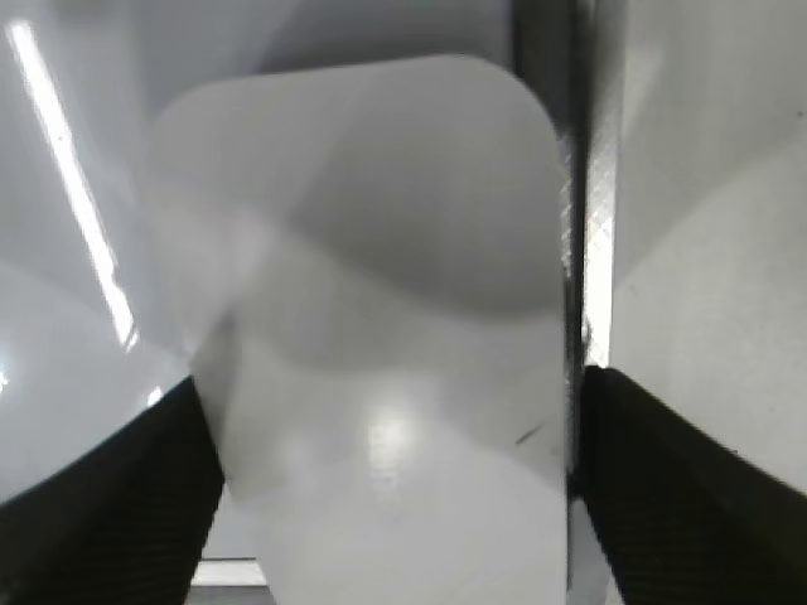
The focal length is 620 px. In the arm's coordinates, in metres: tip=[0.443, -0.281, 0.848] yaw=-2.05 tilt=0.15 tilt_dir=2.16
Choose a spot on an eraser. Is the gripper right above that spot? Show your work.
Eraser: at (380, 354)
Where the gripper would land: (400, 409)
Gap right in the image ≈ -0.002 m
Gap up in the image ≈ 0.026 m
Image right, in the arm's axes = (cos(yaw), sin(yaw)) = (cos(-2.05), sin(-2.05)) = (-0.461, -0.887)
Image up, in the arm's axes = (-sin(yaw), cos(yaw)) = (0.887, -0.461)
Move = gap right × image right + gap up × image up = -0.002 × (-0.461, -0.887) + 0.026 × (0.887, -0.461) = (0.024, -0.010) m
Target = tip + move = (0.443, -0.281) + (0.024, -0.010) = (0.467, -0.291) m
Distance to move = √(0.024² + (-0.010)²) = 0.026 m
Lined up (within 0.02 m)? 0.026 ≥ 0.02, so no
